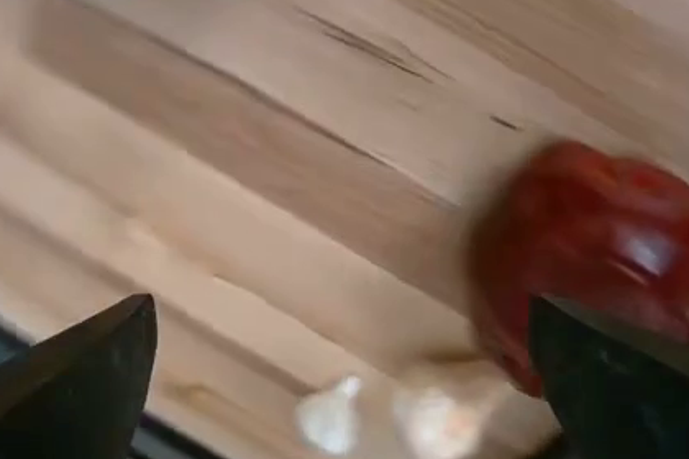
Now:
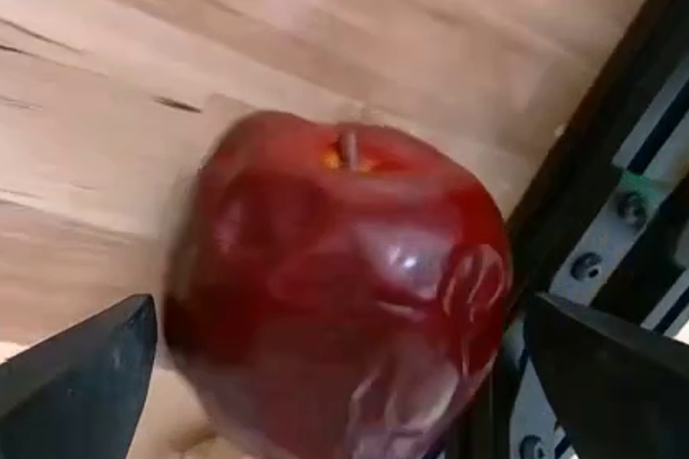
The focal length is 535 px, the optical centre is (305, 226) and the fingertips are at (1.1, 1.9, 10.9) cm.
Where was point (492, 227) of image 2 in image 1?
out of view
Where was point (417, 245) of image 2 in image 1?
[654, 240]
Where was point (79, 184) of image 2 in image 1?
[432, 161]
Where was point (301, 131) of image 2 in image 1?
[594, 158]
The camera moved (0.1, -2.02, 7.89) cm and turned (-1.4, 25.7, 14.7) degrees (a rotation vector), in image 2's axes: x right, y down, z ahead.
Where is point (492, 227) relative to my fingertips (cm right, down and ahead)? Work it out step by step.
Match in image 1: out of view, so can't triangulate
Estimated depth ≈ 10.8 cm
Right of the camera = (x - centre x) × depth / focal length = (492 - 305) × 10.8 / 535 = 3.8 cm
Down from the camera = (y - centre y) × depth / focal length = (227 - 226) × 10.8 / 535 = 0.0 cm
From the fingertips = (right, down, depth) - fingertips = (3.8, 0.0, 10.8) - (1.1, 1.9, 10.9) = (2.7, -1.9, -0.1) cm
Is that point where the fingertips would close? maybe
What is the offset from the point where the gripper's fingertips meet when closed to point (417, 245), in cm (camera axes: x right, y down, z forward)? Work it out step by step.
Match in image 1: (654, 240)
Lens distortion: small
With the camera's turn undone = (654, 240) rotated by (1.4, -25.7, -14.7) degrees = (369, 178)
Parallax in y = 178 - 245 = -67 px
Pixels from centre = 178 - 226 = -48 px
Depth = (focal length × move down - pixels from centre × move ahead) / parallax = (535 × (-2.02) - (-48) × 7.89) / (-67) = (-1080.7 - (-378.72)) / (-67) = -701.98 / (-67) = 10.5 cm
Right of the camera = (x - centre x) × depth / focal length = (417 - 305) × 10.5 / 535 = 2.2 cm
Down from the camera = (y - centre y) × depth / focal length = (245 - 226) × 10.5 / 535 = 0.4 cm
From the fingertips = (right, down, depth) - fingertips = (2.2, 0.4, 10.5) - (1.1, 1.9, 10.9) = (1.1, -1.5, -0.4) cm
Is that point where the fingertips would close? maybe
